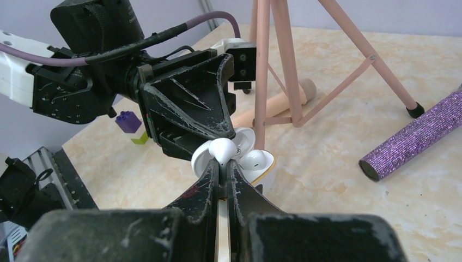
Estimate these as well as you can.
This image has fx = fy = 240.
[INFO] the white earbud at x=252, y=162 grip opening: 1.7 centimetres
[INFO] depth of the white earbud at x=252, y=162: 15.8 centimetres
